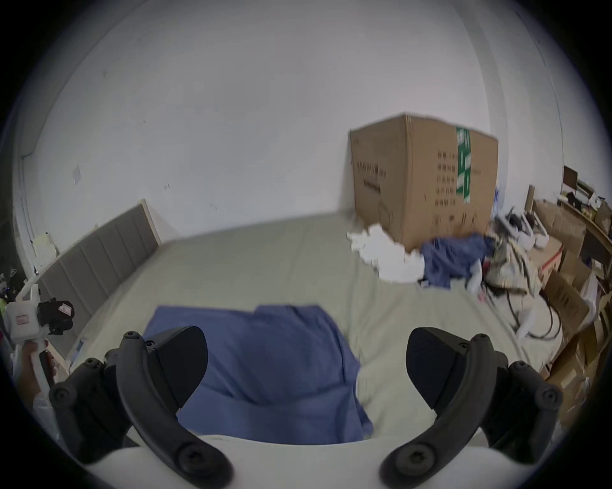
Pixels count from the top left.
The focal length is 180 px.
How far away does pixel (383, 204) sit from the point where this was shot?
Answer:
0.705 meters
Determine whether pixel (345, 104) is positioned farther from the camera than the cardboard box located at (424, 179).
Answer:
yes
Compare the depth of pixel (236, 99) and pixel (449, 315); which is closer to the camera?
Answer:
pixel (449, 315)
